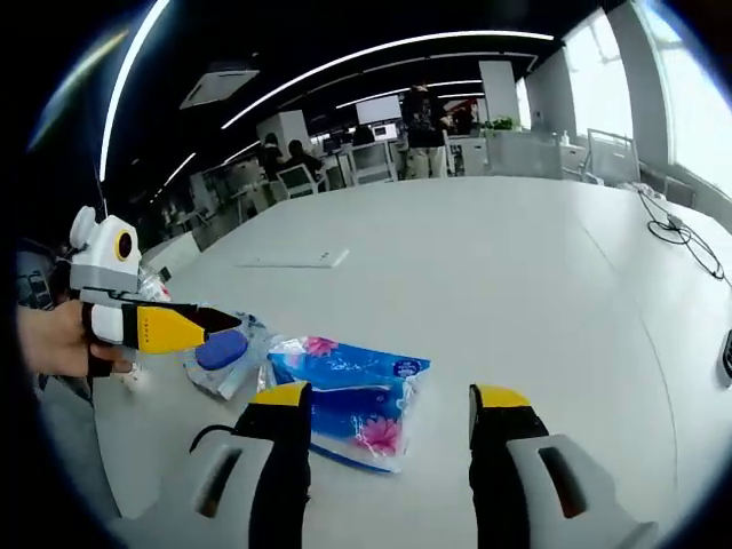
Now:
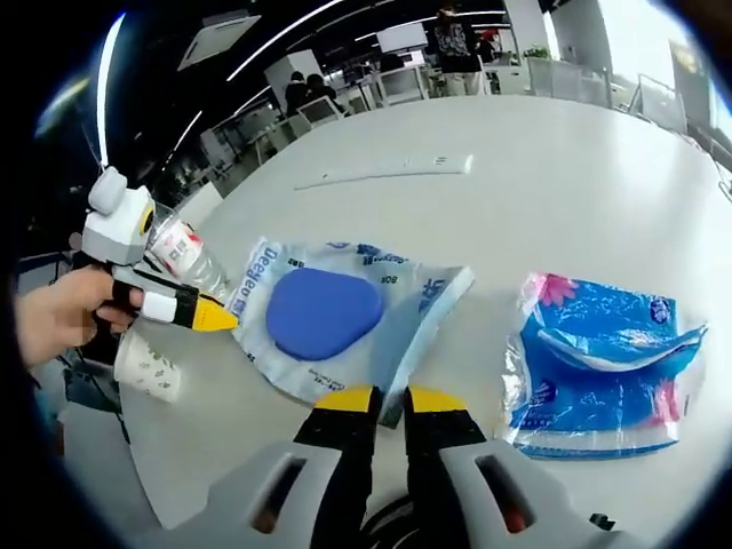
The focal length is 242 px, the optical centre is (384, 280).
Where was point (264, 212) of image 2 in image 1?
[216, 280]
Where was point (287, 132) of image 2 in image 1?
[267, 193]
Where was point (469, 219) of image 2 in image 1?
[313, 304]
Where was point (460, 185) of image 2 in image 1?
[324, 279]
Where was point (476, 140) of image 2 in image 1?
[365, 236]
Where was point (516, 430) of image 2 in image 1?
hidden
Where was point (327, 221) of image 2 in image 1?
[245, 296]
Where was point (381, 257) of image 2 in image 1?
[255, 324]
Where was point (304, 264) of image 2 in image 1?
hidden
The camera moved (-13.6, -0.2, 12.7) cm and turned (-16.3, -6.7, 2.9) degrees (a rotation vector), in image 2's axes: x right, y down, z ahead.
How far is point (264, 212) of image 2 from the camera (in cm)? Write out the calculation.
Same point in image 1: (216, 280)
Lens distortion: too large to triangulate
Estimated depth ~ 37.6 cm
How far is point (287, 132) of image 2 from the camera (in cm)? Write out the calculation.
Same point in image 1: (267, 193)
Lens distortion: too large to triangulate
Estimated depth ~ 317.8 cm
